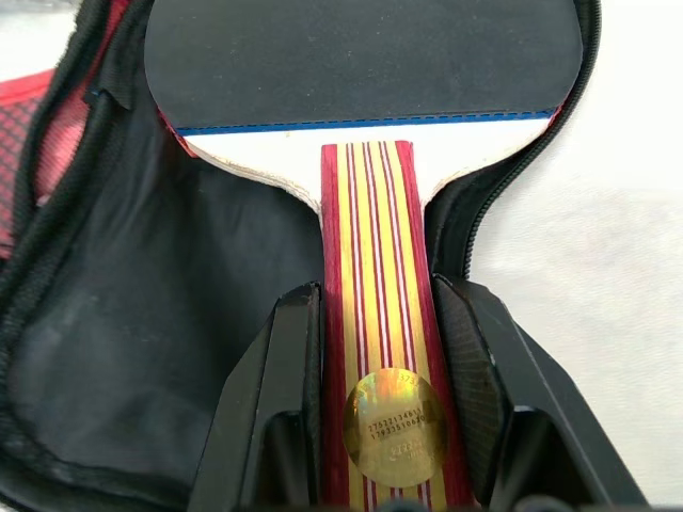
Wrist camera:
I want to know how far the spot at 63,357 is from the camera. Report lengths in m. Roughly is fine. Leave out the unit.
0.11
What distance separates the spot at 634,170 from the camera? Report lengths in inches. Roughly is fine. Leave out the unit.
6
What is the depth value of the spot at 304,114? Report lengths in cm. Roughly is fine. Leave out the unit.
13
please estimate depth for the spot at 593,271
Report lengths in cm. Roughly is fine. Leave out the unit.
13
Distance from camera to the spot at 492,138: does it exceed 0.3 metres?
no
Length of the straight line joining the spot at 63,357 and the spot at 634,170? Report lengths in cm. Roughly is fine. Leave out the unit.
20
